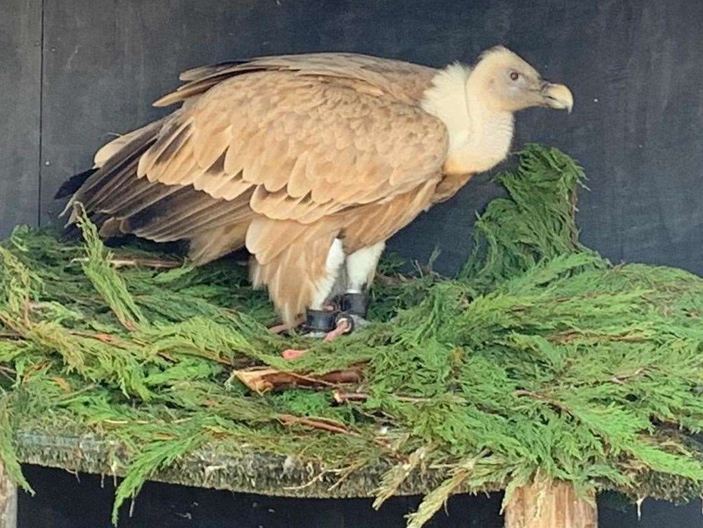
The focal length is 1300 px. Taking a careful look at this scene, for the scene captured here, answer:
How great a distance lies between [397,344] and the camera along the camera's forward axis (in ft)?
7.20

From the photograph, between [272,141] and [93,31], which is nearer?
[272,141]

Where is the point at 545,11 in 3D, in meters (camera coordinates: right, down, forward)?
(0.46, -0.60, 3.09)

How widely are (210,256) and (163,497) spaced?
2.42ft

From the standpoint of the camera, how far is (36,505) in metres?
3.10

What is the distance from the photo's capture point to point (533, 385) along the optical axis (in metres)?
2.16

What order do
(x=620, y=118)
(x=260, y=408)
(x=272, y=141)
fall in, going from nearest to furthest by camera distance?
(x=260, y=408) → (x=272, y=141) → (x=620, y=118)

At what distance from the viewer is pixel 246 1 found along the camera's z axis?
10.2 feet

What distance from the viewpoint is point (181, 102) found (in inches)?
120

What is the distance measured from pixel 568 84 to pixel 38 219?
1.29 metres

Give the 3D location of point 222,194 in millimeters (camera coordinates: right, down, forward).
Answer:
(-256, -137, 2586)

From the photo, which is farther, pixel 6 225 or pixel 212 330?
pixel 6 225

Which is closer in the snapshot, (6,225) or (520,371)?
(520,371)

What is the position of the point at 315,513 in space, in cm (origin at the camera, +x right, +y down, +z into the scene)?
(-9, 60, 314)

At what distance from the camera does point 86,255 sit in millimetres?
2678

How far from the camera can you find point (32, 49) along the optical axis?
3.11 meters

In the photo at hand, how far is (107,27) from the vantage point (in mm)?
3121

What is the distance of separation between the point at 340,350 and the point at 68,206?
0.81 meters

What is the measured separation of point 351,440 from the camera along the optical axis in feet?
6.89

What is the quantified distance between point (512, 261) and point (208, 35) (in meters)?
0.92

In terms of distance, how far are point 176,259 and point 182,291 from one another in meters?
0.13

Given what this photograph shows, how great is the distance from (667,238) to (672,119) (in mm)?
275

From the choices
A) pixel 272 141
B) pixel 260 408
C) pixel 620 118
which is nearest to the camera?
pixel 260 408
